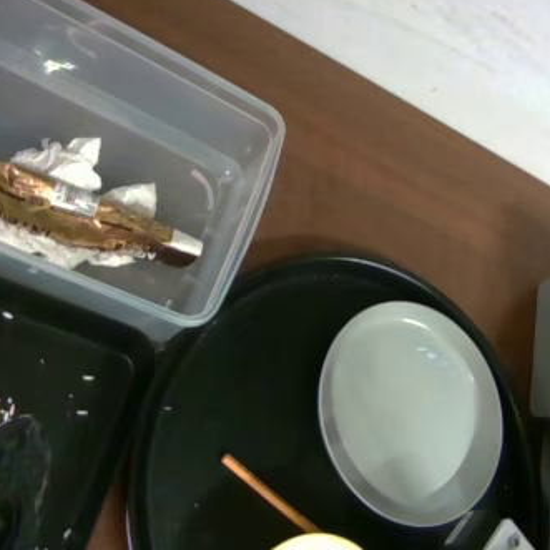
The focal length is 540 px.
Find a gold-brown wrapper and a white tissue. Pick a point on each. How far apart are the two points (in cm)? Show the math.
Gold-brown wrapper: at (35, 201), depth ≈ 36.4 cm
White tissue: at (65, 162), depth ≈ 38.2 cm
Gap across the image ≈ 3.2 cm
Depth gap = 38.2 - 36.4 = 1.8 cm
Total distance = √(gap across the image² + depth gap²) = √(3.2² + 1.8²) = 3.7 cm
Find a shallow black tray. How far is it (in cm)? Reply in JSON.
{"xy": [231, 402], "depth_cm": 42.4}
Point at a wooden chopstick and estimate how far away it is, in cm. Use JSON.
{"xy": [231, 461], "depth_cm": 40.8}
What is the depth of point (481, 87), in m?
0.599
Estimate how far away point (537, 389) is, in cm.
56.0
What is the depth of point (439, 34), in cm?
55.8
